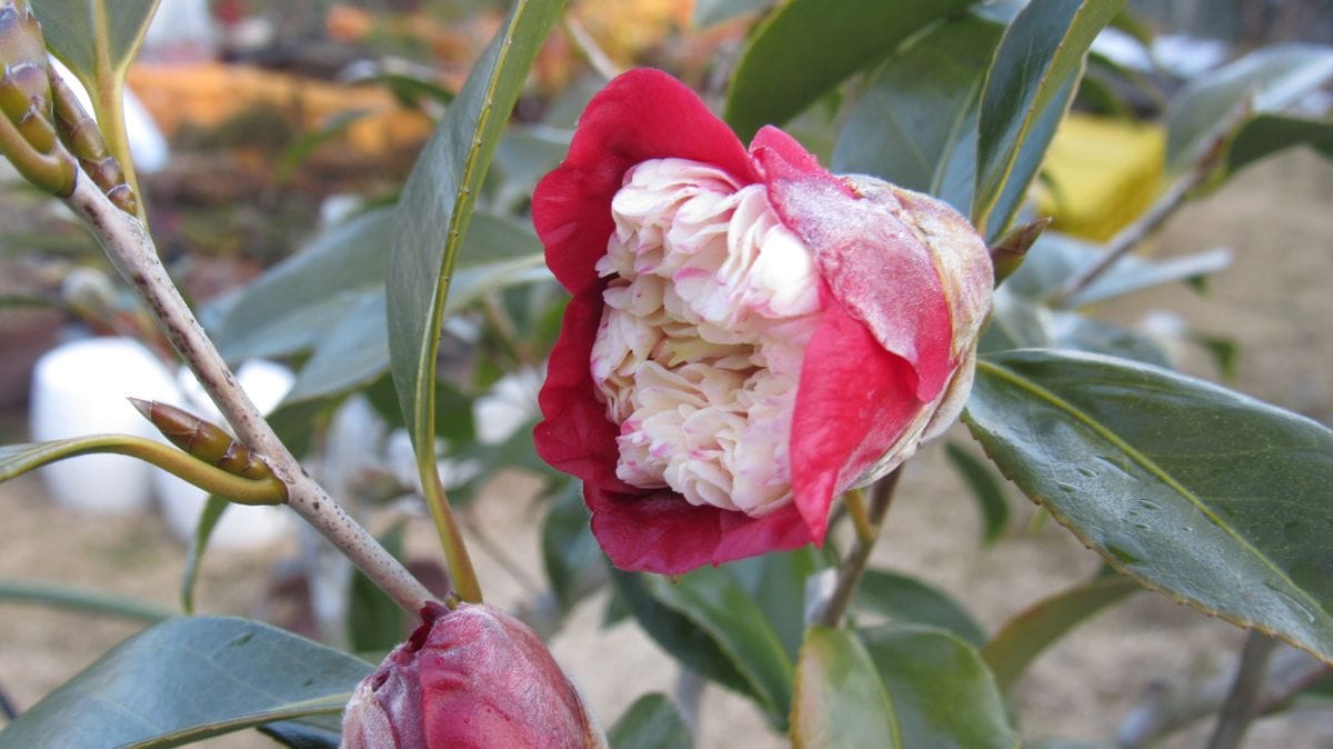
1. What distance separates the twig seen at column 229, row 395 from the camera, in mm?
185 millimetres.
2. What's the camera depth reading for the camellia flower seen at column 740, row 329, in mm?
175 millimetres.
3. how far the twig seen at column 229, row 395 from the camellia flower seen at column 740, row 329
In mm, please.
64 millimetres.
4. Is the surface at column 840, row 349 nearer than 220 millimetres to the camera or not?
Yes.
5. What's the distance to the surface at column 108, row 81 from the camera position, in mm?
198 millimetres.
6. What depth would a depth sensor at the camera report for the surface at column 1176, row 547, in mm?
186 millimetres.
